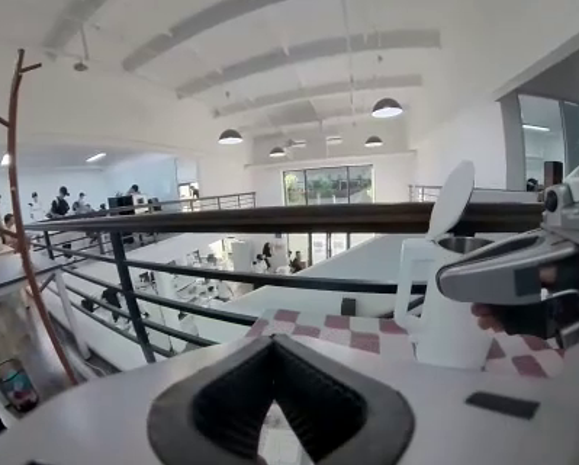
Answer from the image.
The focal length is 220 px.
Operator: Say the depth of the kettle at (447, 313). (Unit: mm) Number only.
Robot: 310
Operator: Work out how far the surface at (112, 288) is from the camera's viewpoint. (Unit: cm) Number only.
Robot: 103.9
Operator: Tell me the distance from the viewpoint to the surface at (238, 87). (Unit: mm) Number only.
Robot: 4570
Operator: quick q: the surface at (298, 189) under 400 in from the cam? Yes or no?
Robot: Yes.
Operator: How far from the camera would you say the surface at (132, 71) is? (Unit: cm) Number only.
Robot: 304.8
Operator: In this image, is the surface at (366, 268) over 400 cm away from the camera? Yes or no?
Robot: No.
